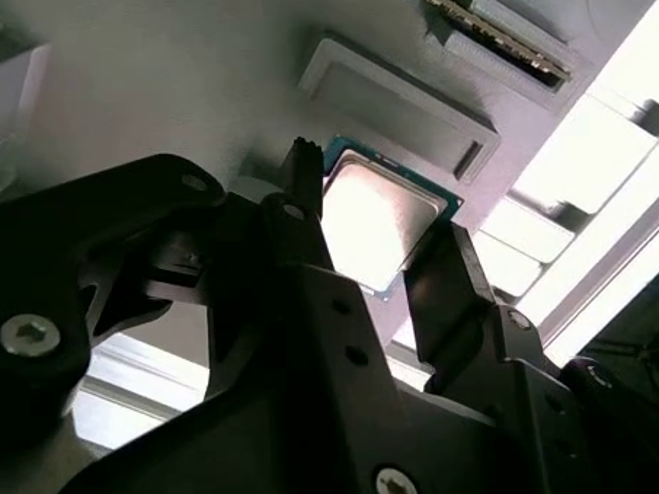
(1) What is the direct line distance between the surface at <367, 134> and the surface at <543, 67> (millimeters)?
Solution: 53 mm
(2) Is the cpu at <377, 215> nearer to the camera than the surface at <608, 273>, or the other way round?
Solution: the cpu at <377, 215>
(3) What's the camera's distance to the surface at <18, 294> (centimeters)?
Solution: 7.3 cm
